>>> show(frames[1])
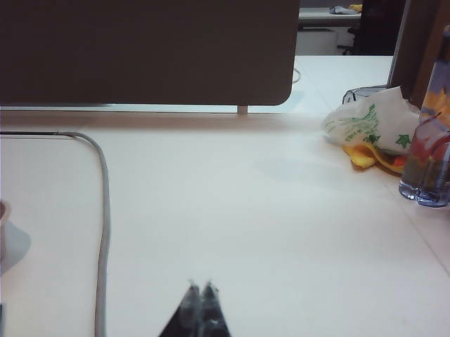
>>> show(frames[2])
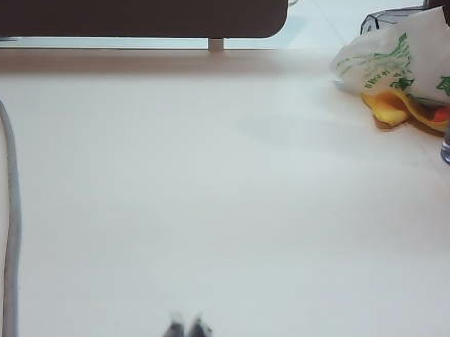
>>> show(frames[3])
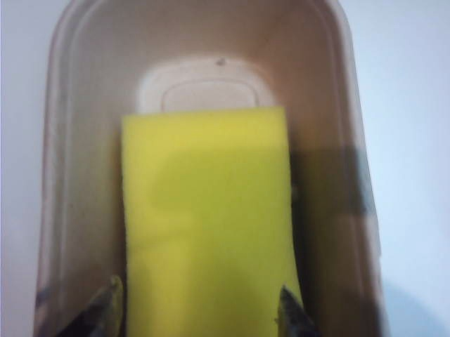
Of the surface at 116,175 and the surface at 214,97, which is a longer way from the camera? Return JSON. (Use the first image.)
{"answer": "surface at 214,97"}
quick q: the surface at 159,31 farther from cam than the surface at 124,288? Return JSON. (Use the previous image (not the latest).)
{"answer": true}
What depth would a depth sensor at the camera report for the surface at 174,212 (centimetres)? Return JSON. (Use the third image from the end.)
{"answer_cm": 38.2}
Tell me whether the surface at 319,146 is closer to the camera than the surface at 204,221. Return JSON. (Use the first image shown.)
{"answer": false}
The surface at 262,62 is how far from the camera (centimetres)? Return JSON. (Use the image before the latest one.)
{"answer_cm": 62.7}
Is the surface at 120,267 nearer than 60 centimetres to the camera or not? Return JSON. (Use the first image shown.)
{"answer": true}
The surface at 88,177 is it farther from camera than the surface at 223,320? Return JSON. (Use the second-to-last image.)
{"answer": true}
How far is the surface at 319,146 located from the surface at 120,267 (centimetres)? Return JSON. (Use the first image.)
{"answer_cm": 36.5}
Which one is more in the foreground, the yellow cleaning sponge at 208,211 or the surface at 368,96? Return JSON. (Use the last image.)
{"answer": "yellow cleaning sponge at 208,211"}
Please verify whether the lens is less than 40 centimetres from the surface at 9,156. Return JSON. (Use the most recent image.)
{"answer": true}
